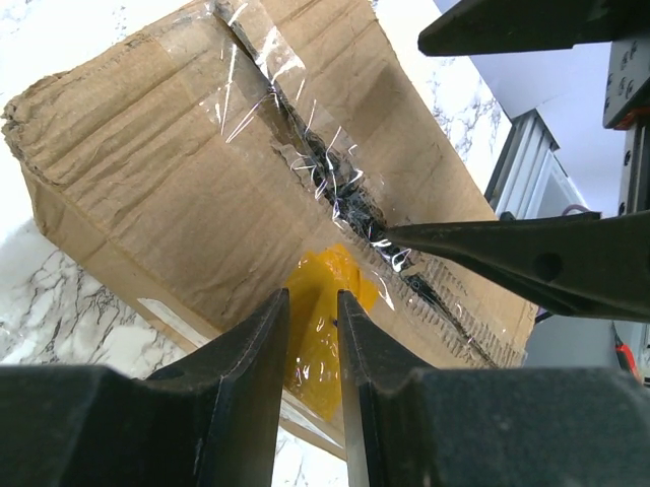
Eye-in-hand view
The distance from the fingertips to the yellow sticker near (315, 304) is 0.6cm.
